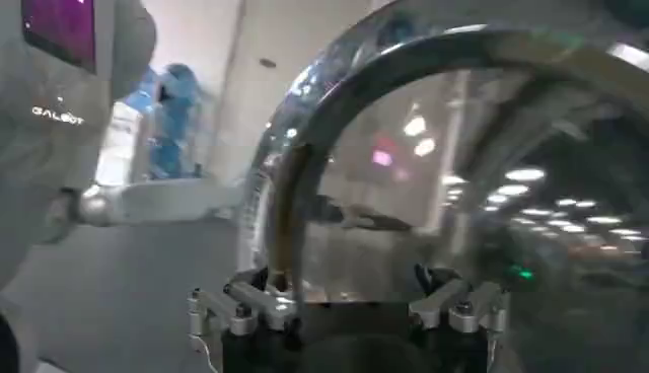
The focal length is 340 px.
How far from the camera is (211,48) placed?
1817 mm

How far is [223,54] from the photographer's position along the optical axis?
1822 millimetres
